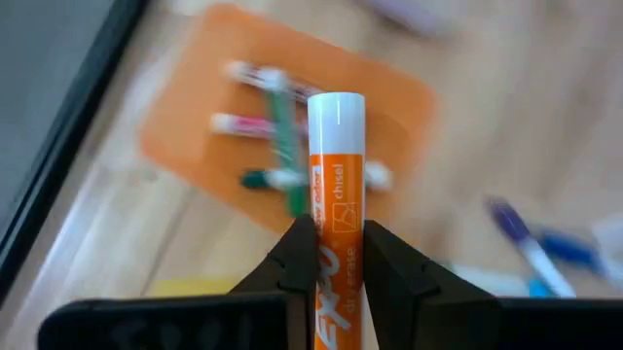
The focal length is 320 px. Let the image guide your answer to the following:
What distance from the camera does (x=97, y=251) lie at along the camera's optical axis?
303 millimetres

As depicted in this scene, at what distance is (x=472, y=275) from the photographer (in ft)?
0.759

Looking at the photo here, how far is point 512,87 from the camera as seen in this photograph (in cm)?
24.5

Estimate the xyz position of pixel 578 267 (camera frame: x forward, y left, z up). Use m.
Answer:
(0.219, -0.186, -0.063)

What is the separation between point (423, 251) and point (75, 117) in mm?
353

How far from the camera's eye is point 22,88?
35.2 cm

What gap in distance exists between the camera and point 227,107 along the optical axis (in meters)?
0.292

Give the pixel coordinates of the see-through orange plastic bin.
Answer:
(195,136)

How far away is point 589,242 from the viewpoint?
0.220 metres

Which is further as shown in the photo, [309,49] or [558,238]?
[309,49]

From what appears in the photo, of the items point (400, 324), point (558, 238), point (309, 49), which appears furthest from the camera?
point (309, 49)

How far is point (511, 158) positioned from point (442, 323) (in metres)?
0.231

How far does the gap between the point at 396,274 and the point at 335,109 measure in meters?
0.049

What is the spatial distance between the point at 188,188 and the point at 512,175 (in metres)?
0.272

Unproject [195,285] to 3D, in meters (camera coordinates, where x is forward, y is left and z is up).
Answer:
(0.276, 0.105, -0.095)

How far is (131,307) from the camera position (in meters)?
0.035

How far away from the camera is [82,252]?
1.006 ft

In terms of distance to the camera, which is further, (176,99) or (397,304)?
(176,99)

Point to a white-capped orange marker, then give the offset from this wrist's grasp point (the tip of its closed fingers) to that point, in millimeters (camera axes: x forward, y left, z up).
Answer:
(337, 185), offset (-17, 3, 17)
